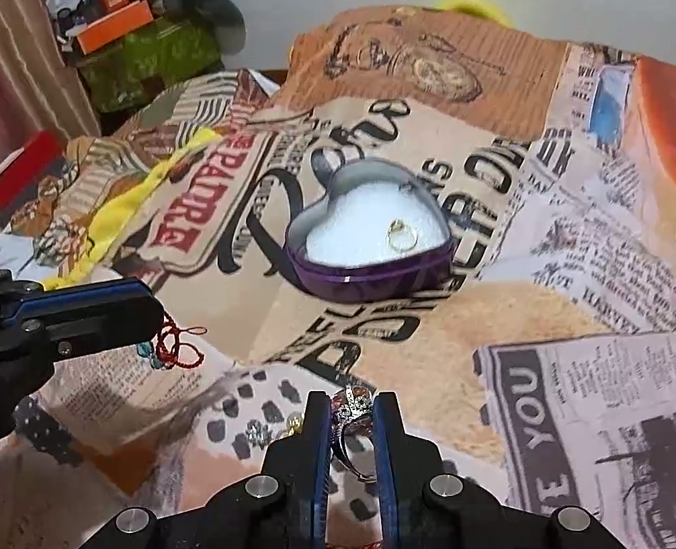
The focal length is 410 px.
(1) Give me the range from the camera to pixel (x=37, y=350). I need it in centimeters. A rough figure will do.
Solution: About 10 cm
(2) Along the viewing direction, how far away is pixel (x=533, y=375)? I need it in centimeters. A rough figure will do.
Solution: About 19 cm
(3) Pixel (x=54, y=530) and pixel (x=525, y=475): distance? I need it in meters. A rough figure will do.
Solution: About 0.21 m
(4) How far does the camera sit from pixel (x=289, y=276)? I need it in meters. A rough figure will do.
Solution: About 0.28 m
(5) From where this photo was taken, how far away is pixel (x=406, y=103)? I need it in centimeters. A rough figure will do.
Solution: About 41 cm
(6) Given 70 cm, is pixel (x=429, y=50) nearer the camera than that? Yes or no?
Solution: Yes
